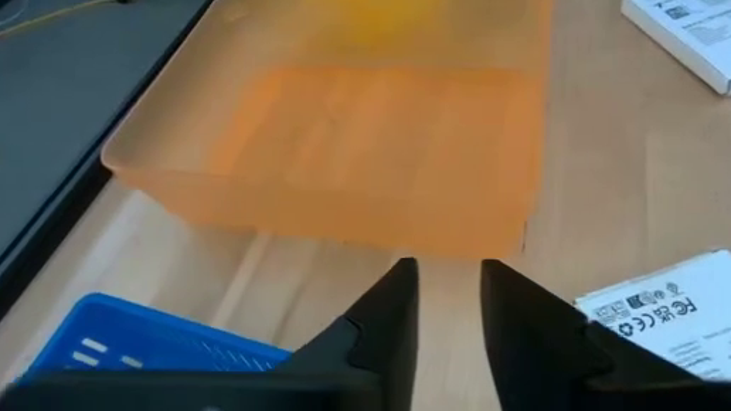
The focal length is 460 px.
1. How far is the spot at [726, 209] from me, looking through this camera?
approx. 24.4 cm
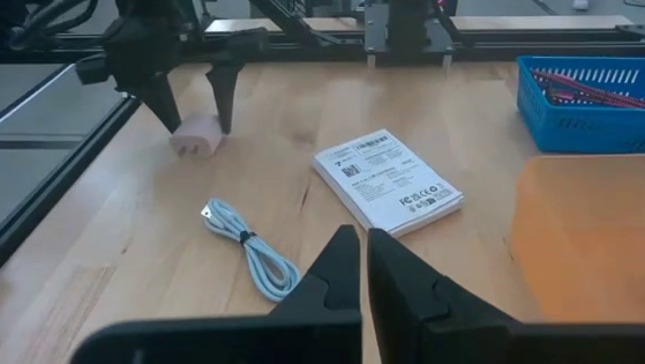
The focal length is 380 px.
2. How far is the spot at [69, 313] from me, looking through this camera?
approx. 26.4 cm
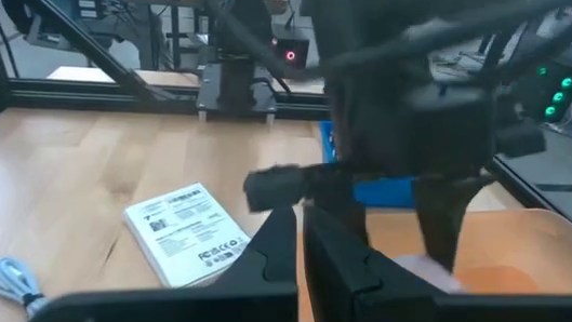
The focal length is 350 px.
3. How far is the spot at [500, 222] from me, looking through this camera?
approx. 33.4 cm
